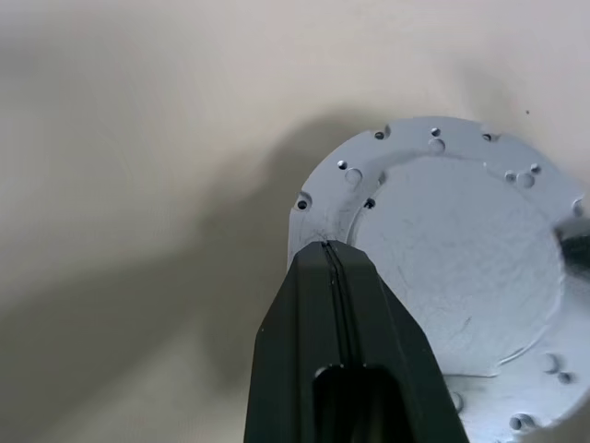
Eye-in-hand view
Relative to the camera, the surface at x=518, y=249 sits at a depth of 0.10 m.
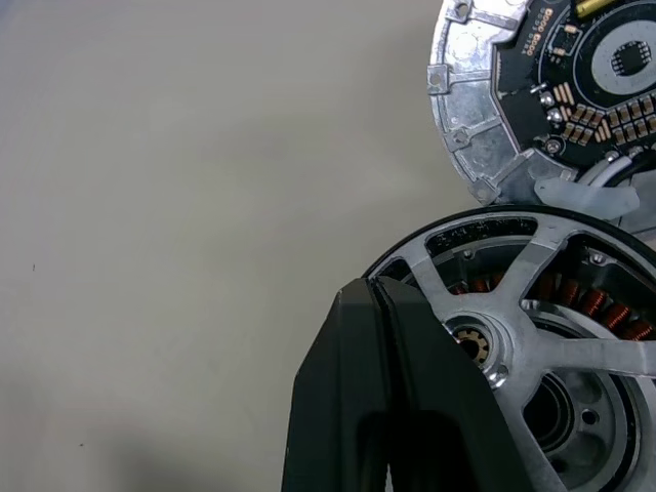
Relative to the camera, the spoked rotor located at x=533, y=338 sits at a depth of 0.09 m.
